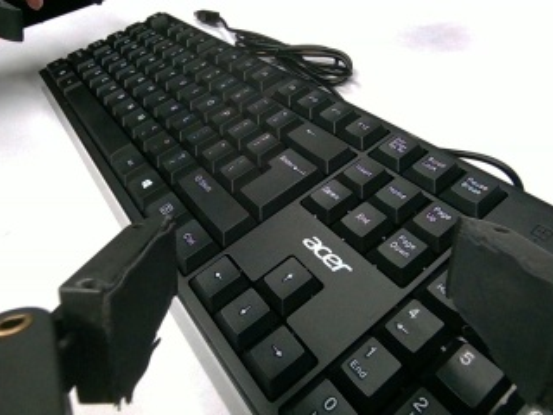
(1) At what distance from the camera does the spot at 329,130 appear?
Solution: The camera is separated from the spot at 329,130 by 0.192 metres.
(2) If I drew a straight line from the spot at 52,71 to the spot at 470,384, how long would it be?
Solution: The straight-line distance between the spot at 52,71 and the spot at 470,384 is 0.356 metres.
(3) Which is nearest the camera out of the spot at 242,175 and the spot at 465,357?
Solution: Looking at the spot at 242,175 and the spot at 465,357, the camera sits closer to the spot at 465,357.
(4) Could you estimate how far the spot at 52,71 is from the camera?
Solution: The spot at 52,71 sits 0.310 metres from the camera.
(5) Of the spot at 420,246 and the spot at 470,384, which lies nearer to the camera?
Solution: When the spot at 420,246 and the spot at 470,384 are compared by distance to the camera, the closer is the spot at 470,384.
